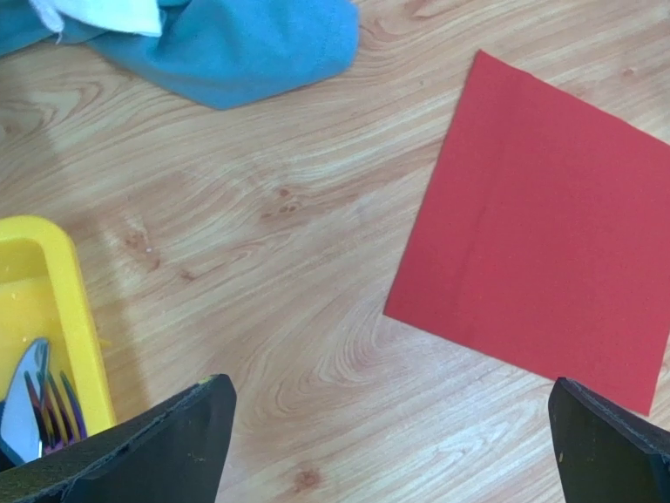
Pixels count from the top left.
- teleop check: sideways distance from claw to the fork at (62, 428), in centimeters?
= 17.7 left
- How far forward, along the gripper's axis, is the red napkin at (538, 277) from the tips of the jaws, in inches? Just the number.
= 7.5
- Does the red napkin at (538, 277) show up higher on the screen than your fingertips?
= yes
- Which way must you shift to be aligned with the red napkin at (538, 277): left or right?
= right
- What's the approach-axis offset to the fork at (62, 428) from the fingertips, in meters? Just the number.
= 0.065
